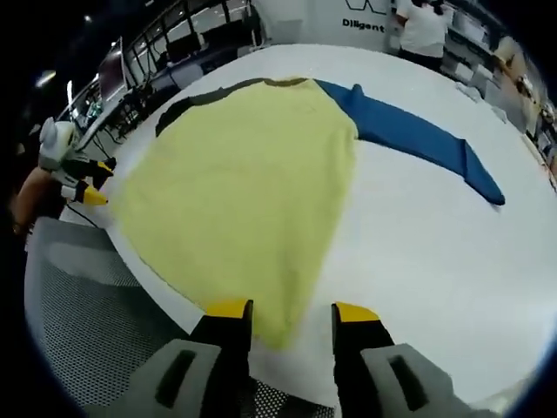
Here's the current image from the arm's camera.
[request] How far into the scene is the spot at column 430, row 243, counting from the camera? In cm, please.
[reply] I'd say 13.4 centimeters.
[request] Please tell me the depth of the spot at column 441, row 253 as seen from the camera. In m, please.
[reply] The depth is 0.127 meters.
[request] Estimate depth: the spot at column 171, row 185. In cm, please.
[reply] Roughly 20.9 centimeters.
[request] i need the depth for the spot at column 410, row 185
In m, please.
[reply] Somewhere near 0.167 meters.
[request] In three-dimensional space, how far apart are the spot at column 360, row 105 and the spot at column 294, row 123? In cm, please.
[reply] About 12.1 centimeters.
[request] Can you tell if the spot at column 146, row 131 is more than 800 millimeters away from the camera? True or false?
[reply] False
